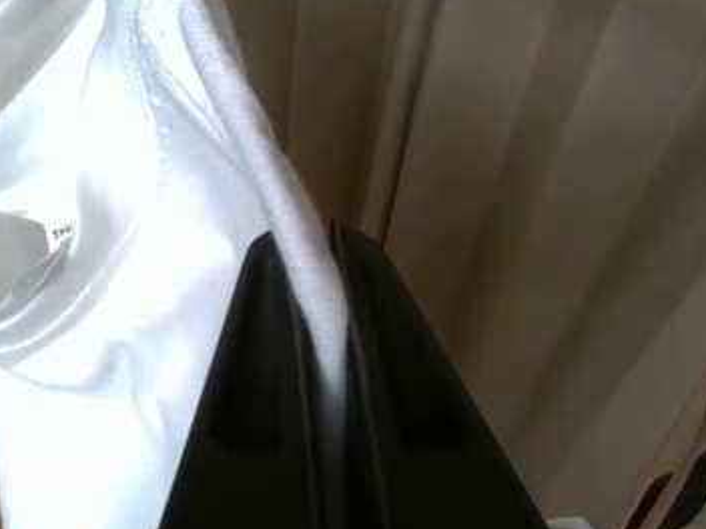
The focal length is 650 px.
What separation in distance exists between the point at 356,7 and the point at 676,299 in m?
0.545

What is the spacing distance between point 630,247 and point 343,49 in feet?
1.437

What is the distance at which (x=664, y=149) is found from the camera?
0.740 m

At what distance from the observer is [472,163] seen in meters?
0.881

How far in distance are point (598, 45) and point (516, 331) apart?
0.500 meters

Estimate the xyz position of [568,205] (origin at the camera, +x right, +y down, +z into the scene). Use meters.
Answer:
(0.265, -0.073, 0.851)

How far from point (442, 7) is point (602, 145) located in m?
0.238

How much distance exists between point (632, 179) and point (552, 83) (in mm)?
147

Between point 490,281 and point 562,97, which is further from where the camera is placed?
point 490,281

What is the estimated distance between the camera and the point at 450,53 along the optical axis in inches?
30.77

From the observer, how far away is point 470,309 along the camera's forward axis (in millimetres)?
1087

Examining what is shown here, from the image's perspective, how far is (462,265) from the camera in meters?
1.024

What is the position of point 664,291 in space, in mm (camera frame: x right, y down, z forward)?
(389, 35, 871)

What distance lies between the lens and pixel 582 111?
752 millimetres

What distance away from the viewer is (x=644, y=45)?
2.208 feet

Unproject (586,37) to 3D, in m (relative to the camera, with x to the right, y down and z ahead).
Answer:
(0.233, -0.230, 0.693)

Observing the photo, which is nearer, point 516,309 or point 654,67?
point 654,67

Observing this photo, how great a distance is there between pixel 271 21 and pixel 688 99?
0.512 m

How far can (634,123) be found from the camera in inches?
28.88

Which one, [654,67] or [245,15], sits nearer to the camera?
[654,67]

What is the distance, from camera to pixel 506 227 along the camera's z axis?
36.56 inches
